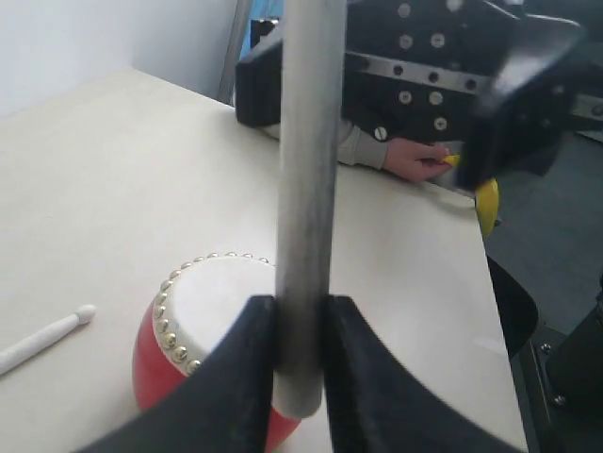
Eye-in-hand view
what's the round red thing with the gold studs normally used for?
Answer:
Beating out rhythms, making music
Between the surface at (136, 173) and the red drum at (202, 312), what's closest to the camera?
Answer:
The red drum at (202, 312)
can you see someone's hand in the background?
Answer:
Yes, a person's hand is visible in the background.
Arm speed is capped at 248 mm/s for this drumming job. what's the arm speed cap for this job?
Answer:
The arm speed is capped at 248 mm/s.
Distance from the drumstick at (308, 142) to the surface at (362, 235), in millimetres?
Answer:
544 mm
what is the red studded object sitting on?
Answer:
A pale, whitish tabletop
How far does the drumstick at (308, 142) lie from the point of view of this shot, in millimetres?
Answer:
109 mm
